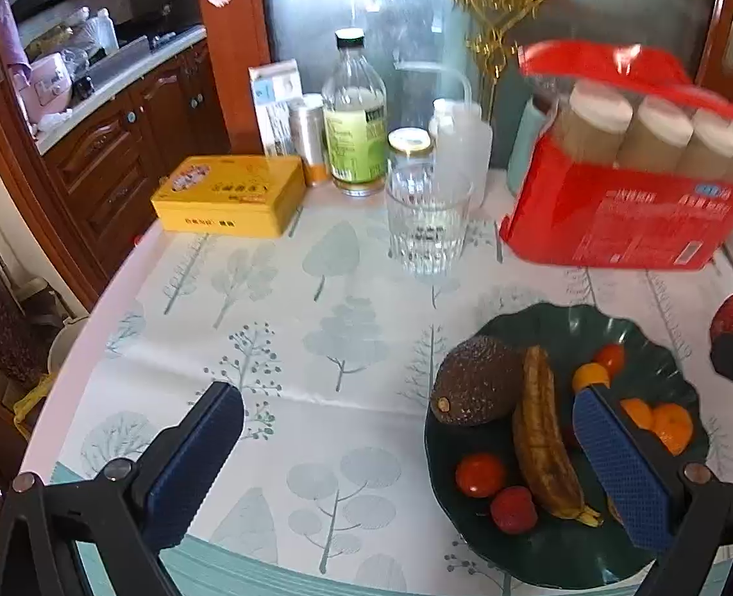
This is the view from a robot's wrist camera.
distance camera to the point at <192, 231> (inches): 18.1
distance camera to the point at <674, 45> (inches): 12.7
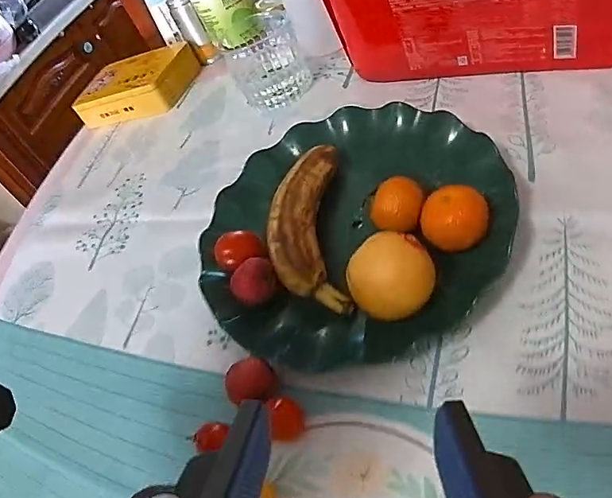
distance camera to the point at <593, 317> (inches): 10.3
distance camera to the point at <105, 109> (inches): 25.0
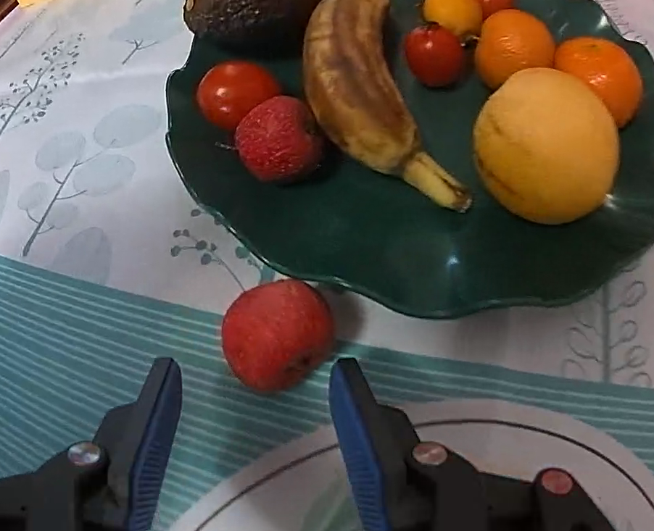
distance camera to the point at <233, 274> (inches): 6.4
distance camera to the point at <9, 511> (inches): 2.1
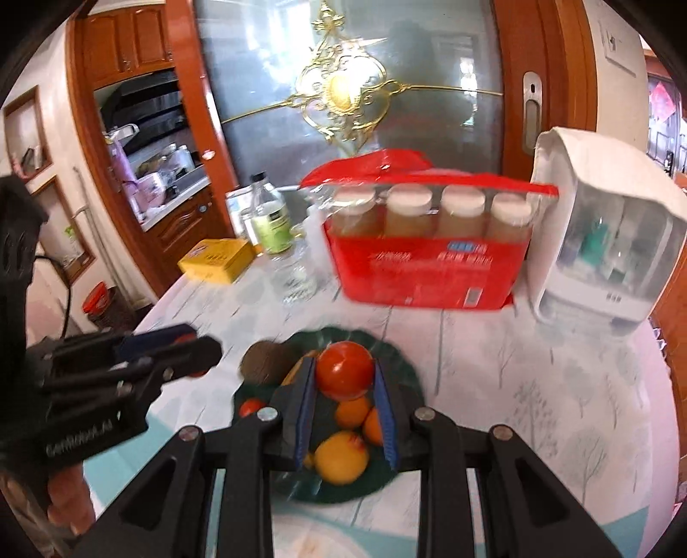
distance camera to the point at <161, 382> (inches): 3.8
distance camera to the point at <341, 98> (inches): 15.4
